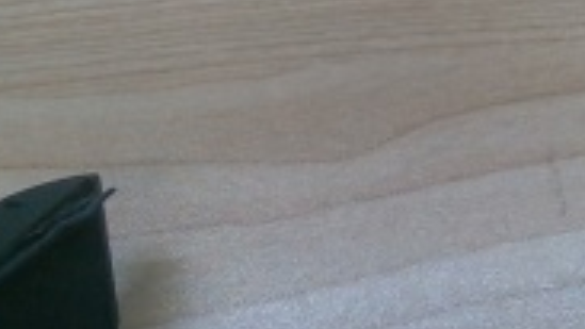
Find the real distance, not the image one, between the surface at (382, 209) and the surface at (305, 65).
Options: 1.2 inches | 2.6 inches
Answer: 1.2 inches
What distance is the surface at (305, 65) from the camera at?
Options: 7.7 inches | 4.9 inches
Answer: 4.9 inches
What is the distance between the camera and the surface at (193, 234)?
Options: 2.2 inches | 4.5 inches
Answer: 4.5 inches
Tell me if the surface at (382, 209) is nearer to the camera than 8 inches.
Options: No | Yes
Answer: Yes
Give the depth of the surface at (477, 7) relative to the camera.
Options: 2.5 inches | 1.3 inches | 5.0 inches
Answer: 5.0 inches
